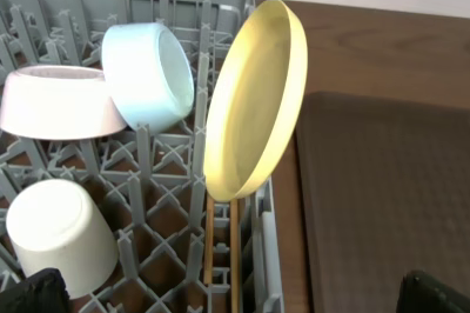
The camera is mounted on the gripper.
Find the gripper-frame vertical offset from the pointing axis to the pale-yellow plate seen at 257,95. Down 3.7 centimeters.
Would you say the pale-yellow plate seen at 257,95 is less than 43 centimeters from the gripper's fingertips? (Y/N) Y.
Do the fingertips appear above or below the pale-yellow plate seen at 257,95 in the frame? Below.
